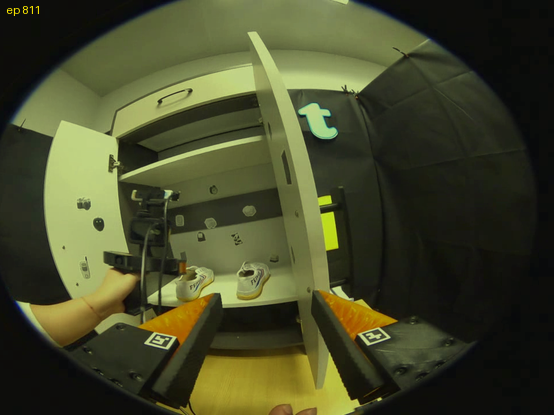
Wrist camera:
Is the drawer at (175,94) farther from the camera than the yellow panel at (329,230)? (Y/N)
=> N
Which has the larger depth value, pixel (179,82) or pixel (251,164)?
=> I'd go with pixel (251,164).
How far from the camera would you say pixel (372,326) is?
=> 72 mm, roughly.
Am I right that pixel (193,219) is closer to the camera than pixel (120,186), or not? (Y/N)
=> N
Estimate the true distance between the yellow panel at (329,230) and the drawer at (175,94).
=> They're about 973 mm apart.
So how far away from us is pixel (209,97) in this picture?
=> That's 409 mm.
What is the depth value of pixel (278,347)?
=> Somewhere near 402 mm.
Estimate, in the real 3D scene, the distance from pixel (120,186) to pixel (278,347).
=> Straight line: 748 mm.
